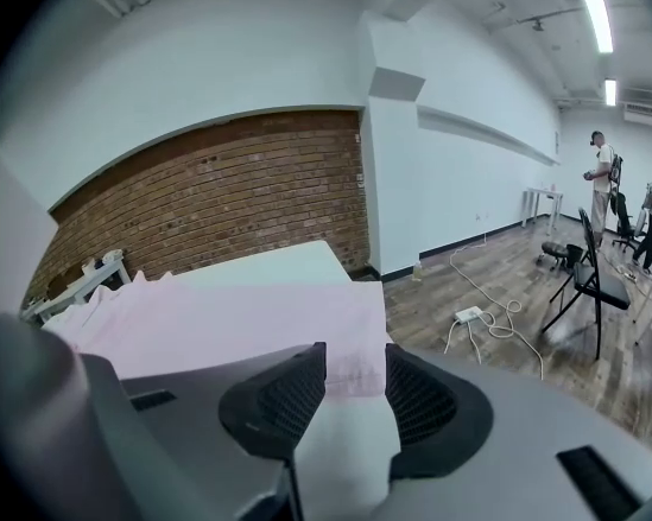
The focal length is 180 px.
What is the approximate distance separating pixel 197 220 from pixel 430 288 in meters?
1.897

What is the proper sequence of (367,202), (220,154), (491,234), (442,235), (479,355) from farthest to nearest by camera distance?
(491,234) → (442,235) → (367,202) → (220,154) → (479,355)

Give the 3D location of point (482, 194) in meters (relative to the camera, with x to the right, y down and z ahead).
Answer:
(1.991, -0.876, 1.710)

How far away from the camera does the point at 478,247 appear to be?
180.3 centimetres

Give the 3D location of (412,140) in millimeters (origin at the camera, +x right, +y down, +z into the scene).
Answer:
(633, -922, 1108)

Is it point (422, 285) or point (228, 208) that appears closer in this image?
point (228, 208)

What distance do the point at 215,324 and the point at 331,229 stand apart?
1311mm

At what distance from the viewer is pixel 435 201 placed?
158.4cm

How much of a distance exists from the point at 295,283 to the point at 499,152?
3066mm

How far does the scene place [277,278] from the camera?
299 mm

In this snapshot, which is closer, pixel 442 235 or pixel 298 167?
pixel 298 167

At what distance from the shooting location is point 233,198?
1189 mm

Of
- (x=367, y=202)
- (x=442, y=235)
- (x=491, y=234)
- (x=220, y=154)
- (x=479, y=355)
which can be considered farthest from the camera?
(x=491, y=234)

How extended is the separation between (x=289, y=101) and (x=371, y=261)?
55.67 inches

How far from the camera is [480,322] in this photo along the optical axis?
935 mm

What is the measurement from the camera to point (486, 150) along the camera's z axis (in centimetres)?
148.1

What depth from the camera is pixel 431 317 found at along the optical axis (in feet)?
3.584

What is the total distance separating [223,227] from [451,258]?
7.237 ft

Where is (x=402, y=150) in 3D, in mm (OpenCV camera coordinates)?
(543, -828, 1127)

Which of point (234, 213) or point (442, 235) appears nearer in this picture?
point (234, 213)

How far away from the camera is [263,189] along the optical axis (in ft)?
3.993

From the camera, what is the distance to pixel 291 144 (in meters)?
1.143

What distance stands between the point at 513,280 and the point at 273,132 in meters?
2.396
